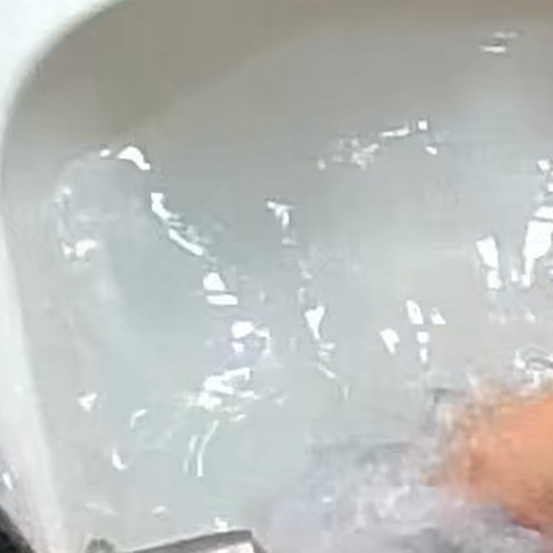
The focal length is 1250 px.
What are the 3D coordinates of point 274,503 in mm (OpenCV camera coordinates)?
(-1, 84, 462)

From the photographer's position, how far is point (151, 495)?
456 mm

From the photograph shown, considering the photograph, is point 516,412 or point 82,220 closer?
point 516,412

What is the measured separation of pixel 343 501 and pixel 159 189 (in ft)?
0.501

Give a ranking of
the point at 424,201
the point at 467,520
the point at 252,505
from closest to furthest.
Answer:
the point at 467,520
the point at 252,505
the point at 424,201

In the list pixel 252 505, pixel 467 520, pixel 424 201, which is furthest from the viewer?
pixel 424 201

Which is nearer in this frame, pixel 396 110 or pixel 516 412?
pixel 516 412

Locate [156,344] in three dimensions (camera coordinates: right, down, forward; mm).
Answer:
(-47, 26, 483)

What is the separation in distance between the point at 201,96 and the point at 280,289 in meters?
0.084

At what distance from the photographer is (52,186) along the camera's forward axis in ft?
1.609

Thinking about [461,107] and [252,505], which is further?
[461,107]

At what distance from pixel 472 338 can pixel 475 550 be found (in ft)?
0.358

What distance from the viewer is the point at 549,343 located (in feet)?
1.582

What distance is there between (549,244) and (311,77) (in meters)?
0.115

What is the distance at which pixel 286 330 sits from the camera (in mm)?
492

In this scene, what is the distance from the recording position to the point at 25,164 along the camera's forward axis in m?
0.484

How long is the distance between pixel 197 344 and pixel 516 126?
156 millimetres

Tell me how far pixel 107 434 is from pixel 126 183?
10.3 centimetres

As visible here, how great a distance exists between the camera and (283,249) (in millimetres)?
501

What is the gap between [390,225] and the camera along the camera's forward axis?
1.655 ft

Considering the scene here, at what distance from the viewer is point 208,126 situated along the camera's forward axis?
0.501m

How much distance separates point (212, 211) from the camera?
0.503m

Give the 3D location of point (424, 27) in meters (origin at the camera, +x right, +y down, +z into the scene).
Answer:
(0.059, -0.099, 0.497)
